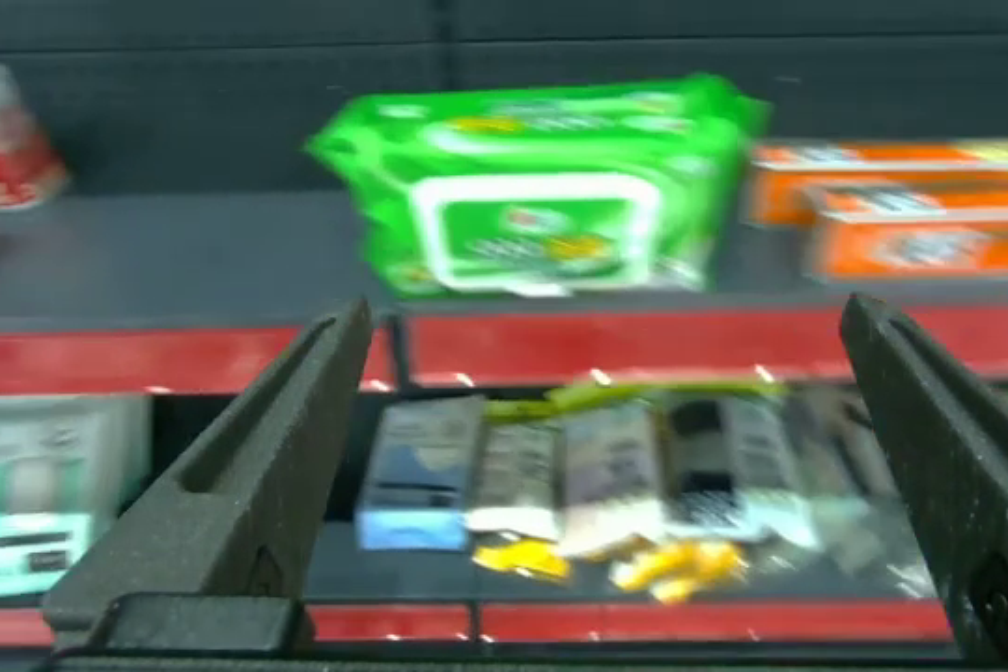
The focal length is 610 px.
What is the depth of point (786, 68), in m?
0.54
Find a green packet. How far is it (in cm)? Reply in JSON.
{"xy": [540, 193], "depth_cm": 29.1}
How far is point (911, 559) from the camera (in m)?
0.73
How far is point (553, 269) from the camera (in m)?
0.33
